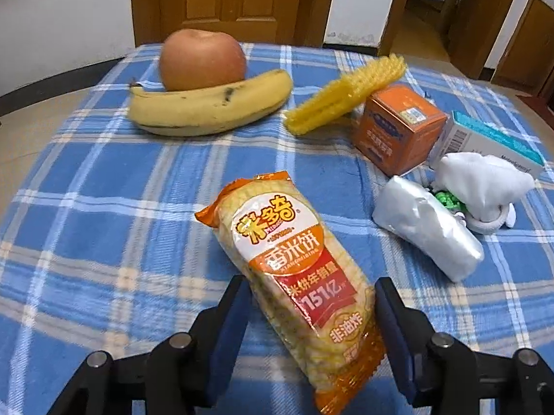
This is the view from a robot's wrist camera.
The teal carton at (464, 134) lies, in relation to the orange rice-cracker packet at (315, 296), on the right side of it in the image.
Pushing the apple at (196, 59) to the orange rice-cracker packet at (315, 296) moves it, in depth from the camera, closer
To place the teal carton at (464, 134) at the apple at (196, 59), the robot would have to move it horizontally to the left in the image.
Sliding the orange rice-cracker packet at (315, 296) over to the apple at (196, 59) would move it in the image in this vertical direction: up.
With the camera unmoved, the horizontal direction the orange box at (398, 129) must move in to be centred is left.
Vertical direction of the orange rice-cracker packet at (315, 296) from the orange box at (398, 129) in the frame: down
